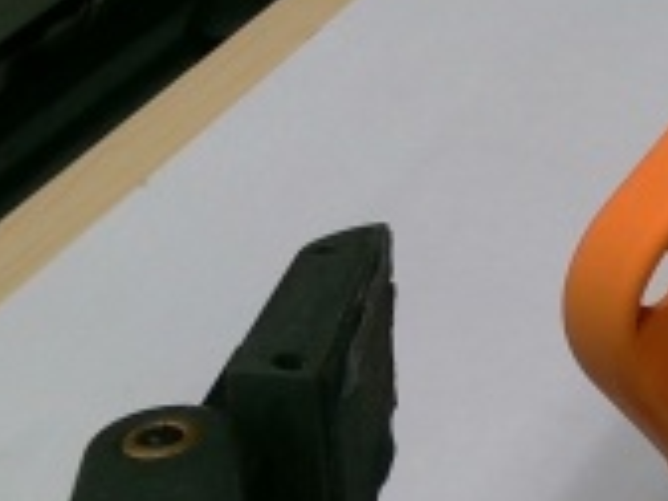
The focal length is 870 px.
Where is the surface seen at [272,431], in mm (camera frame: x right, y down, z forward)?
(-5, 16, 78)

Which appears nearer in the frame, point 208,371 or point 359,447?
point 359,447

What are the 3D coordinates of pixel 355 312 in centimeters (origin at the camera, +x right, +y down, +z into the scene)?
(0.3, 0.6, 9.0)

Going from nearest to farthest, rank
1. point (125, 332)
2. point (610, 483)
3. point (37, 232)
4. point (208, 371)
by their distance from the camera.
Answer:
point (610, 483) → point (208, 371) → point (125, 332) → point (37, 232)

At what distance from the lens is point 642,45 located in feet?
1.28

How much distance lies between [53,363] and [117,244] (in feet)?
0.23

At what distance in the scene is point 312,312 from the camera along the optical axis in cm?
8.9

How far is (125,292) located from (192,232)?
0.04m

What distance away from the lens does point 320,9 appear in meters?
0.56

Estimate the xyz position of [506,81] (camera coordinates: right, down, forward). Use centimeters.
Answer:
(8.3, -8.1, 41.1)

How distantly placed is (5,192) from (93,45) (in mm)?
464

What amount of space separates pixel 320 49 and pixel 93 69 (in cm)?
164.2

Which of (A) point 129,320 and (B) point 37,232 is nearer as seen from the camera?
(A) point 129,320

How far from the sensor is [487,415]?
0.29m

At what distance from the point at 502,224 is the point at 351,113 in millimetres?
124

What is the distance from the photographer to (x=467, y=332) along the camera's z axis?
32.0 cm

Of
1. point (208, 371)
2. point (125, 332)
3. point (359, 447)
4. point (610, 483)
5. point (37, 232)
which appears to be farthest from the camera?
point (37, 232)

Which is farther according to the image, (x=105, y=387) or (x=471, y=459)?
(x=105, y=387)

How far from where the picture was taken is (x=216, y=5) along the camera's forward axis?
106.2cm

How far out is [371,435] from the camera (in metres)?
0.09

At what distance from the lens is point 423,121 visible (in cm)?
41.5

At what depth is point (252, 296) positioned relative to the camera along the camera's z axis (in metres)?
0.38

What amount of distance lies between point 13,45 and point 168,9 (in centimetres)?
36.0
